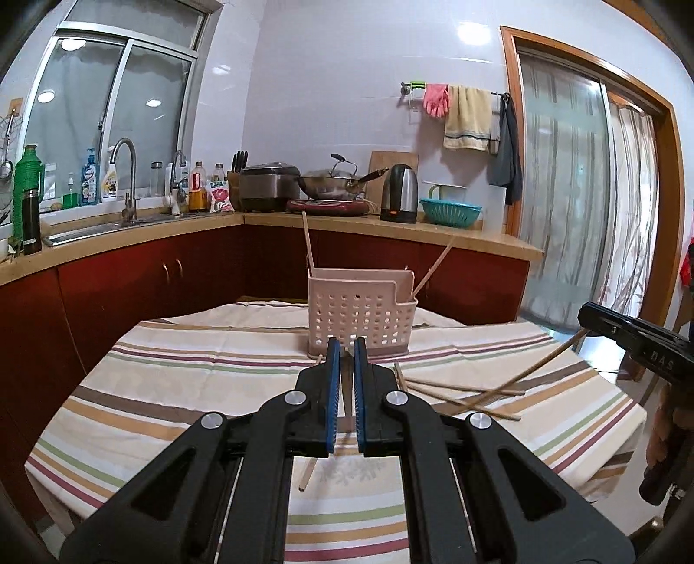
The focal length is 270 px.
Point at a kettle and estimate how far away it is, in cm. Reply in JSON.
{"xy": [399, 193], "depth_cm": 95.1}
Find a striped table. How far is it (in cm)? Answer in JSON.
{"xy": [174, 391], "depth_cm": 31.0}
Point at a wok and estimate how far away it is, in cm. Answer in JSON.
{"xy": [330, 180], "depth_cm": 107.6}
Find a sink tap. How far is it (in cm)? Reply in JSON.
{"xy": [133, 173], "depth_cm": 83.4}
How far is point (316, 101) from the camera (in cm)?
135.9
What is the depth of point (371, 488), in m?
0.215
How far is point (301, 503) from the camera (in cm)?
19.1
